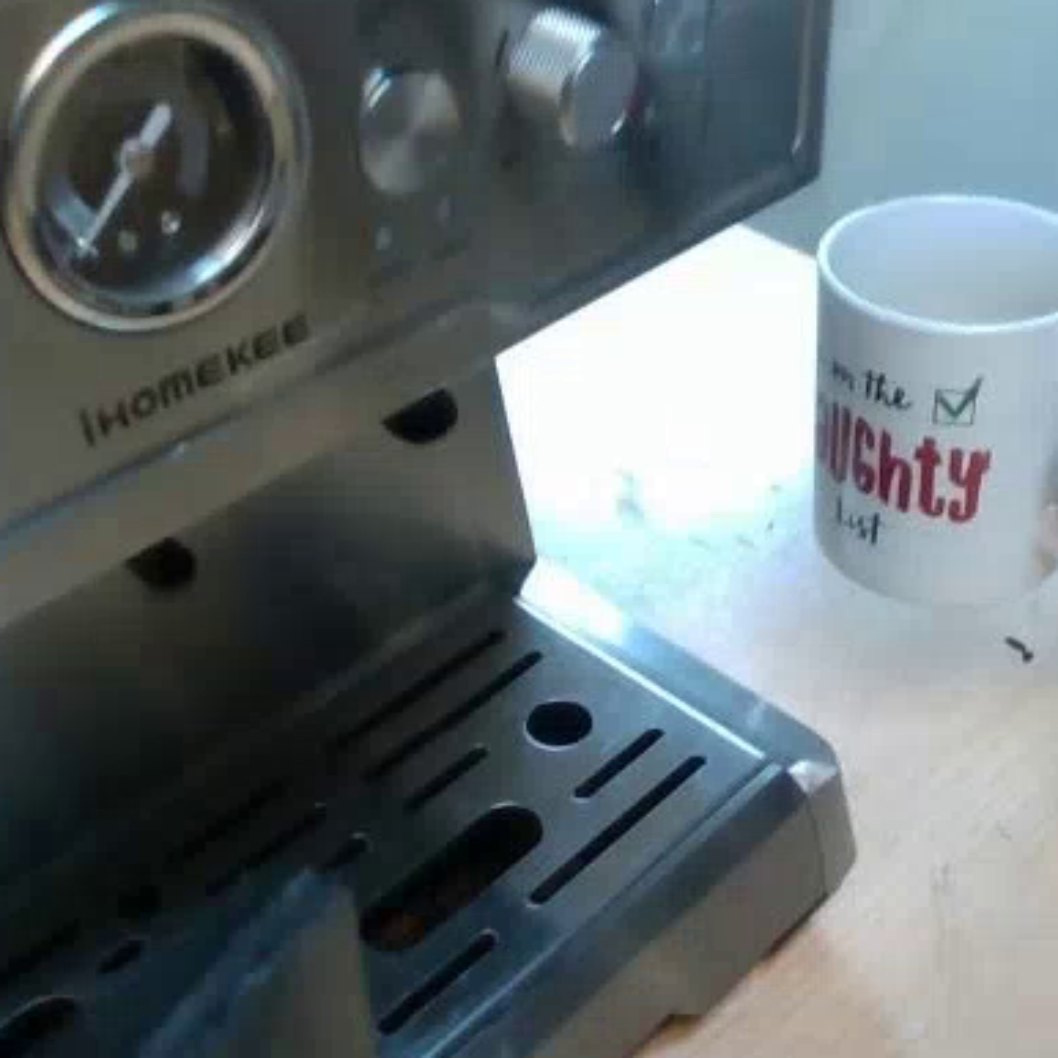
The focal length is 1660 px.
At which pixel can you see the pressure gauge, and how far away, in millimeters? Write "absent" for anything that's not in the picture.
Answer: (146, 160), 224 millimetres
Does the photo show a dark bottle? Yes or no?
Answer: No
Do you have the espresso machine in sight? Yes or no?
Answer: Yes
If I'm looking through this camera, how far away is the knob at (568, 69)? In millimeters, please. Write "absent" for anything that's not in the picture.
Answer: 266 millimetres
